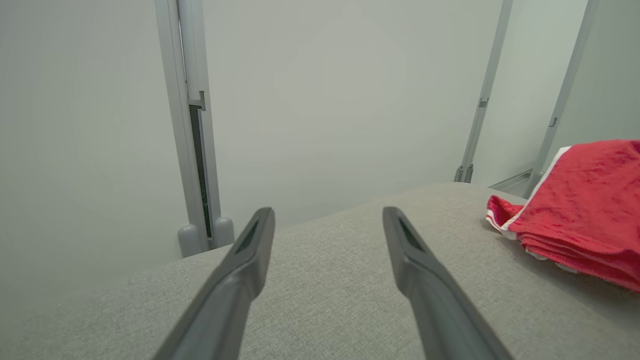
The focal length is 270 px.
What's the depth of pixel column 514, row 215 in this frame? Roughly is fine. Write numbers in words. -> three hundred thirty millimetres
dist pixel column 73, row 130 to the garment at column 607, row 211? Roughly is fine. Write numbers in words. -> seven hundred two millimetres
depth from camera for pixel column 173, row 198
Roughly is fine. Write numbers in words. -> five hundred fifty-five millimetres
